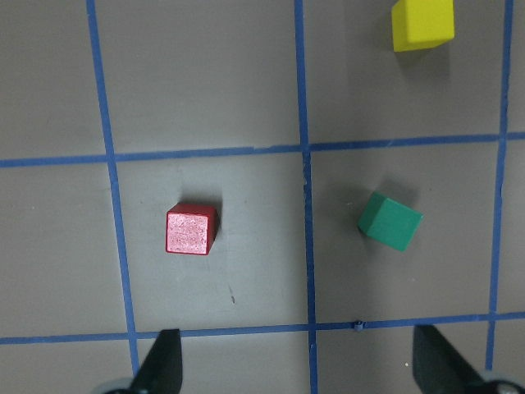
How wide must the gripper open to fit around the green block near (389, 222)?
62 millimeters

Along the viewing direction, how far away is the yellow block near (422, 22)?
400 millimeters

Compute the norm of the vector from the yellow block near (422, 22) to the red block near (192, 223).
331 millimeters

